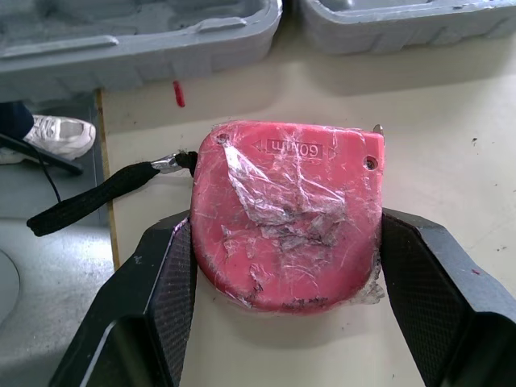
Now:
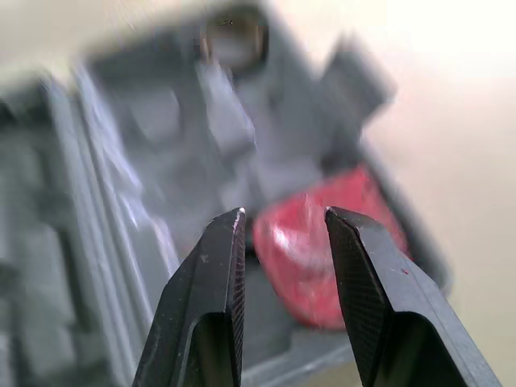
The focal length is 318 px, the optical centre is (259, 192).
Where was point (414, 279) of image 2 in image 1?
on the gripper
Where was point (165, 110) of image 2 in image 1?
out of view
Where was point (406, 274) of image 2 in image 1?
on the gripper
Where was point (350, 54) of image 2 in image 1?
out of view
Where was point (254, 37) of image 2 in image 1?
out of view
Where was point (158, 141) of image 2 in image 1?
out of view
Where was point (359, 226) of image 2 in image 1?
on the gripper
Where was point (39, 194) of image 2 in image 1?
out of view
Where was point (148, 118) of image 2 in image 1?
out of view
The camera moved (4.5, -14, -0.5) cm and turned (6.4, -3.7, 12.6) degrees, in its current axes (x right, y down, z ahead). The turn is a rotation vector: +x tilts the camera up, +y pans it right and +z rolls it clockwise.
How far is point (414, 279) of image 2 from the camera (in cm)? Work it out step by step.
In image 1: it moves with the camera, so can't triangulate
Depth ≈ 6.3 cm
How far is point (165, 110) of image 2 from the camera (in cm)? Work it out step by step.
In image 1: out of view, so can't triangulate
Depth ≈ 19.0 cm
